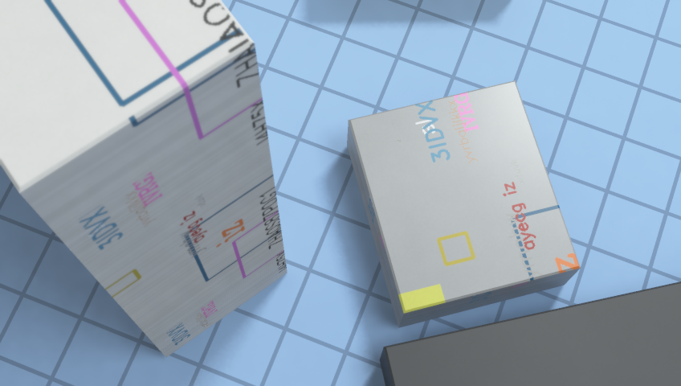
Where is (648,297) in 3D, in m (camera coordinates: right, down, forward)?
(0.121, 0.041, 0.388)

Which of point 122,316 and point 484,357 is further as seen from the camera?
point 122,316

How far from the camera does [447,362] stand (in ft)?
1.243

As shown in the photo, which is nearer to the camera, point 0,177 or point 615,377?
point 615,377

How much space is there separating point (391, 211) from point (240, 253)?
7.4 centimetres

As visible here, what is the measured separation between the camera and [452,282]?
15.39 inches

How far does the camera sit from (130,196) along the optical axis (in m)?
0.251

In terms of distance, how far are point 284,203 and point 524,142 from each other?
10.6cm

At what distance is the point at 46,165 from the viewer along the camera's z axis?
214mm

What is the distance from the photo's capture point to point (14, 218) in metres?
0.429

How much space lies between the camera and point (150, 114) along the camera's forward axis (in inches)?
8.70

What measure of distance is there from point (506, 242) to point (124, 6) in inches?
8.46

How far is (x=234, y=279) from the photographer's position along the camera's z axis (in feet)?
1.237

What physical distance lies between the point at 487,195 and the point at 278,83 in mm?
113

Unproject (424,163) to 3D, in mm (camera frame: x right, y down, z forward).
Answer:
(34, -12, 407)

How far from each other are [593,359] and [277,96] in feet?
0.587

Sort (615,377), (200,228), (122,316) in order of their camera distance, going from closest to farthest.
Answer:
(200,228), (615,377), (122,316)

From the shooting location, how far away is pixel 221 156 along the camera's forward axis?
268mm

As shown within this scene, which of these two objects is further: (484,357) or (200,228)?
(484,357)

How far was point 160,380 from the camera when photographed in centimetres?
40.7

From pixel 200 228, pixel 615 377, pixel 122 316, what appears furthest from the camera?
pixel 122 316

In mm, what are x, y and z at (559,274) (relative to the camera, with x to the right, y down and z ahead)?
(87, 33, 396)

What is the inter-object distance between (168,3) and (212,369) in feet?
0.709
